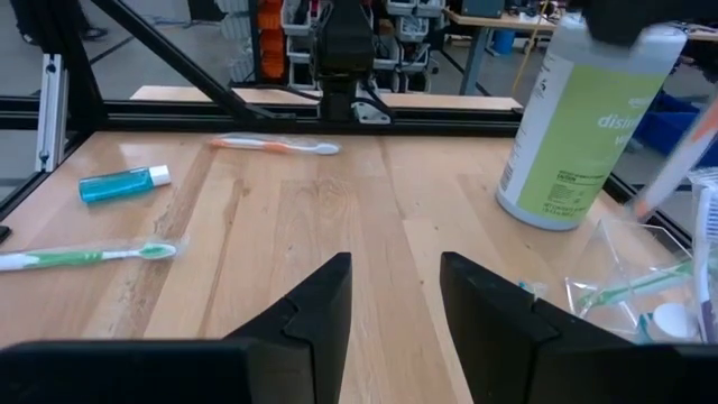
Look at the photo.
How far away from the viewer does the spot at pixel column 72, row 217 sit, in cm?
37.9 cm
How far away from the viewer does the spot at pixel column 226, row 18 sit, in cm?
234.0 cm
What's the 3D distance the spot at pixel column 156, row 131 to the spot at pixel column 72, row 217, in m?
0.199 m
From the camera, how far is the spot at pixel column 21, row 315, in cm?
28.5 cm
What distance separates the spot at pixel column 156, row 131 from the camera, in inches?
21.2 in
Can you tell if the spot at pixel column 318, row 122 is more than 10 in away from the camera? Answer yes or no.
yes
